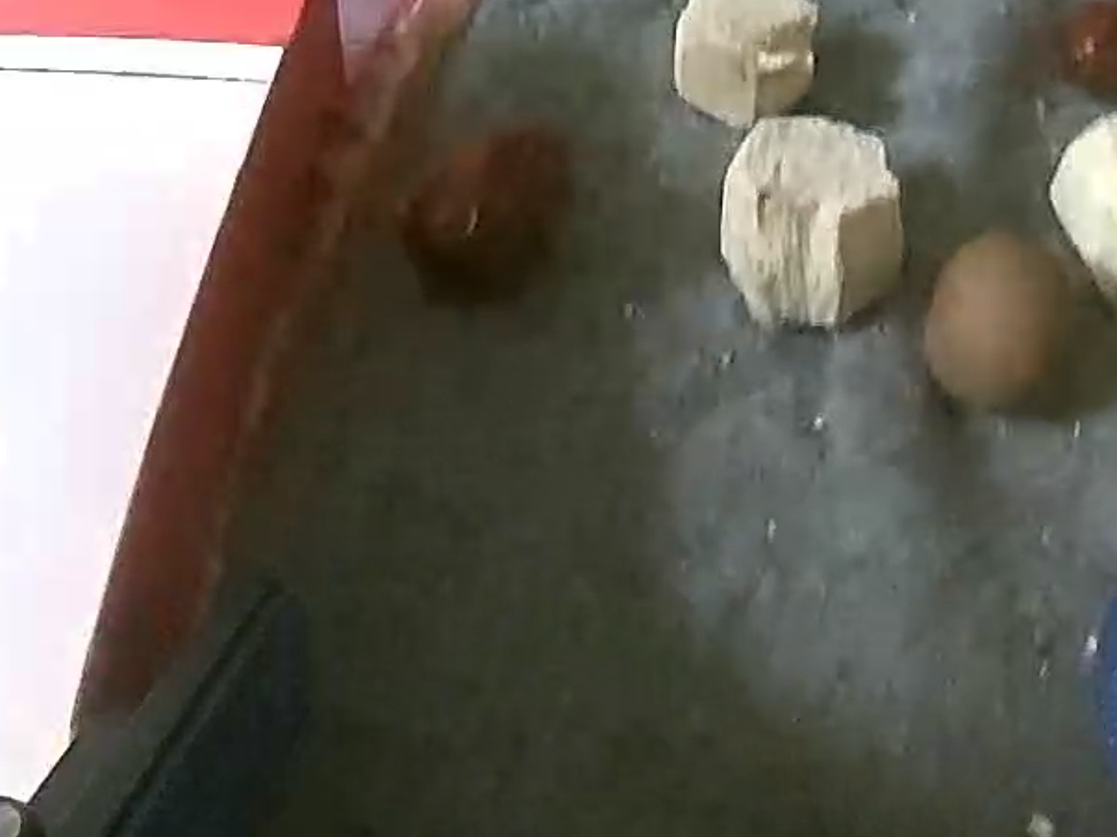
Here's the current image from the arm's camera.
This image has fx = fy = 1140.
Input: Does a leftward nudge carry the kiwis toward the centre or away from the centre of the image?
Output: Toward the centre.
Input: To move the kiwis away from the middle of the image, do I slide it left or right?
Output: Right.
